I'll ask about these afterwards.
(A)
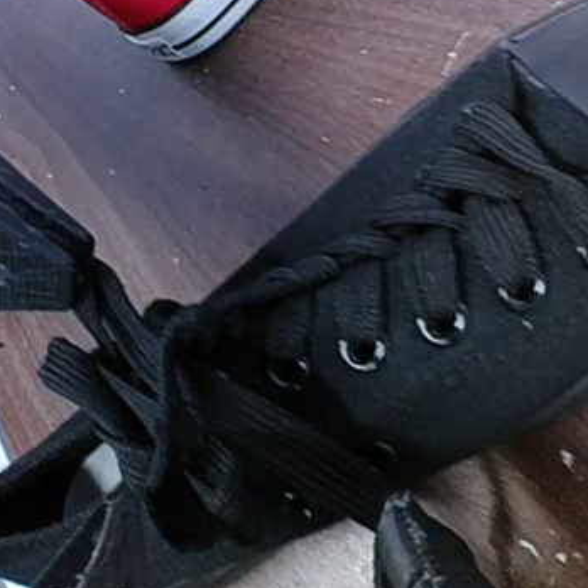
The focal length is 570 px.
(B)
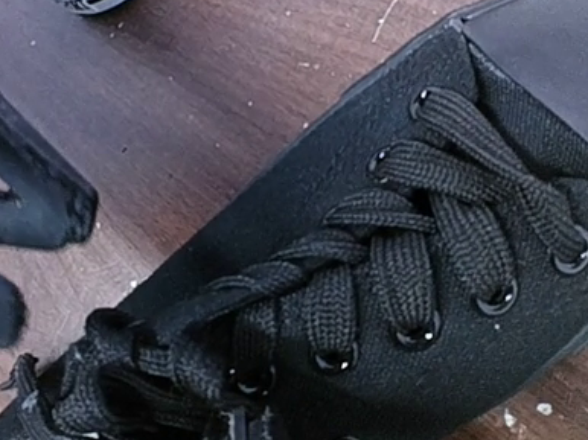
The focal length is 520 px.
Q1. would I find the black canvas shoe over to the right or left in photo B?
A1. right

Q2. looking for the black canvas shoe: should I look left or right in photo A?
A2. right

